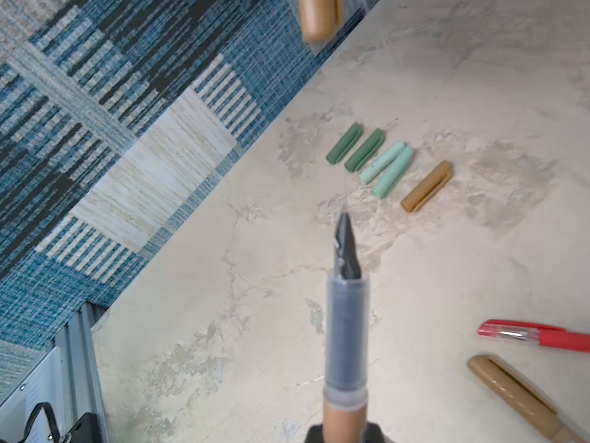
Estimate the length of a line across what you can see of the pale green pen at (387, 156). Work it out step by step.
Real size ≈ 6.0 cm
Endpoints: (361, 181), (403, 142)
Apparent size = √((403 - 361)² + (181 - 142)²) = 57 px
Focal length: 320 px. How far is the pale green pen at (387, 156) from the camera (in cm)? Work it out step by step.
Depth = focal length × real size / apparent size = 320 × 6.0 / 57 = 33.7 cm
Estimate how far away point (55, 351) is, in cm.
50.8
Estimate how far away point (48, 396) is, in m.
0.457
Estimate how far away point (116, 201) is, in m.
0.506
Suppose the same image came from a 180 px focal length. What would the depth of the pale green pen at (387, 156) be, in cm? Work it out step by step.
Depth = focal length × real size / apparent size = 180 × 6.0 / 57 = 18.9 cm
